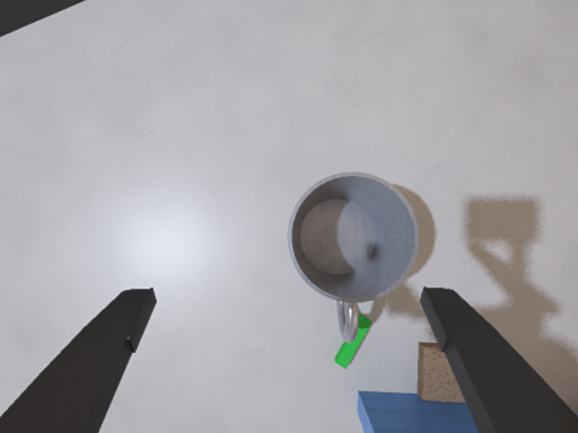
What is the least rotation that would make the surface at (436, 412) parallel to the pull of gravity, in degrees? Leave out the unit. 0
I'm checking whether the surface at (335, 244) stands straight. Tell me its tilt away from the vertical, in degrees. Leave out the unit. 90
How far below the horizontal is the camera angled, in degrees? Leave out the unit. 87
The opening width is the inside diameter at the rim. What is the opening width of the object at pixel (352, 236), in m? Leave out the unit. 0.089
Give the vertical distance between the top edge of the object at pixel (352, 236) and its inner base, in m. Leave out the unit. 0.094
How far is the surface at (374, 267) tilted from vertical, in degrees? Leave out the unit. 6
